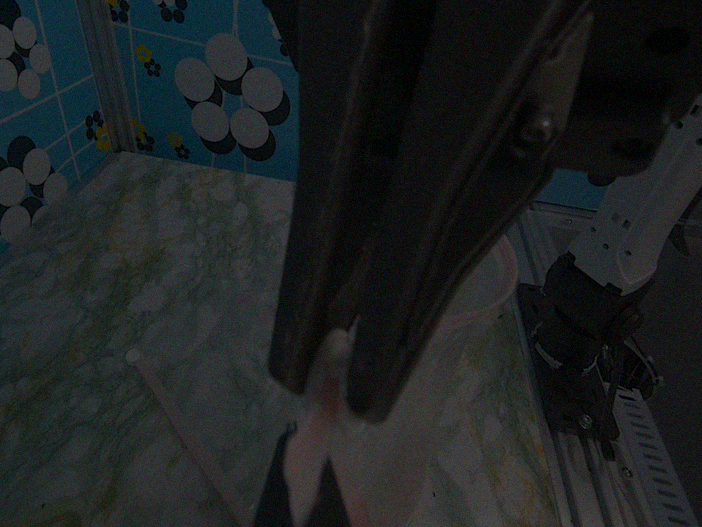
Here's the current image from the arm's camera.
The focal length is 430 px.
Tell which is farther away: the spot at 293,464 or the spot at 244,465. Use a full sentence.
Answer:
Of the spot at 293,464 and the spot at 244,465, the more distant from the viewpoint is the spot at 244,465.
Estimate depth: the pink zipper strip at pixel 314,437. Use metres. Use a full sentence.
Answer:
From the viewpoint of this photo, the pink zipper strip at pixel 314,437 is 0.086 m away.
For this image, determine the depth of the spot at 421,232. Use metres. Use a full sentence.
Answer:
The distance from the camera to the spot at 421,232 comes out to 0.067 m.
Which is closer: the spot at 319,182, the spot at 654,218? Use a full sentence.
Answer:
Checking the spot at 319,182 against the spot at 654,218, the one with less depth is the spot at 319,182.
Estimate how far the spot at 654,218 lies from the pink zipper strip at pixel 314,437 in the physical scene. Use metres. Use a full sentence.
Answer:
Between the pink zipper strip at pixel 314,437 and the spot at 654,218, the distance is 0.415 m.
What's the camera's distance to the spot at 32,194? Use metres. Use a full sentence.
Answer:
The camera sees the spot at 32,194 at a depth of 0.625 m.
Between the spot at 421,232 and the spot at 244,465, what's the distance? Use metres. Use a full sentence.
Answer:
Measured point to point, the spot at 421,232 and the spot at 244,465 are 0.429 m apart.
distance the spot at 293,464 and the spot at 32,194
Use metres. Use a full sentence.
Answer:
The 3D distance between the spot at 293,464 and the spot at 32,194 comes to 0.756 m.
